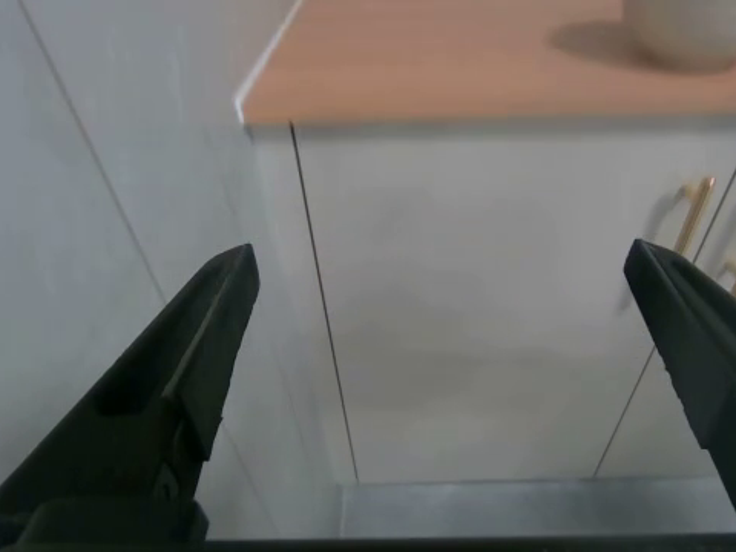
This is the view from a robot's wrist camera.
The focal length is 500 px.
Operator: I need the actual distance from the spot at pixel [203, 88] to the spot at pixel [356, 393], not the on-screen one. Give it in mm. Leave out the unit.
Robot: 436
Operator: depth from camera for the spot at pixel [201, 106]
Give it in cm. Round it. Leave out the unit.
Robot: 31
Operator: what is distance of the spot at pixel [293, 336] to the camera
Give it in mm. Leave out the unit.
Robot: 529
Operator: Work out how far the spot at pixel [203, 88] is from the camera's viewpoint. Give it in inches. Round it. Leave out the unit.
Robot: 12
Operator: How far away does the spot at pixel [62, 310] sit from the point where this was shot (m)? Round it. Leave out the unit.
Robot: 0.19
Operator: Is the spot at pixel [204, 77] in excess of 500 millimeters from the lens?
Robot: no
